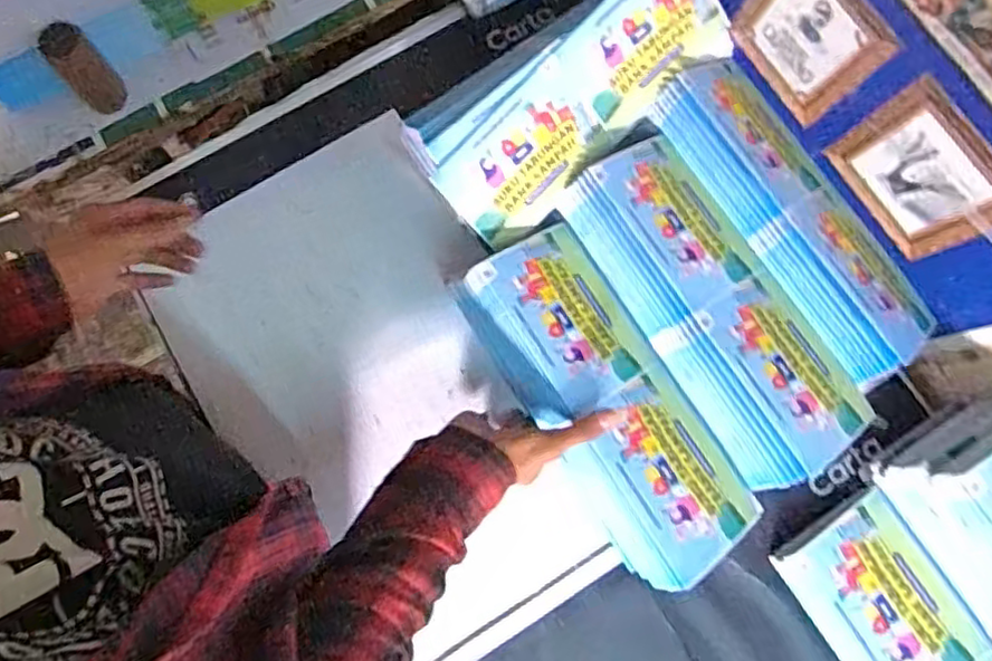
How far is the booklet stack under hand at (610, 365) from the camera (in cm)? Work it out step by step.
Endpoints: (495, 253), (713, 573)
True size ≈ 35.2 cm
Size in the image = √((713 - 495)² + (573 - 253)²) = 387 px
Focal length ≈ 720 px
Depth = focal length · true size / size in the image = 720 · 35.2 / 387 = 65.5 cm
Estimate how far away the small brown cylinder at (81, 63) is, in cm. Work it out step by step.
Endpoints: (47, 25), (121, 112)
True size ≈ 10.8 cm
Size in the image = √((121 - 47)² + (112 - 25)²) = 114 px
Depth = focal length · true size / size in the image = 720 · 10.8 / 114 = 68.2 cm
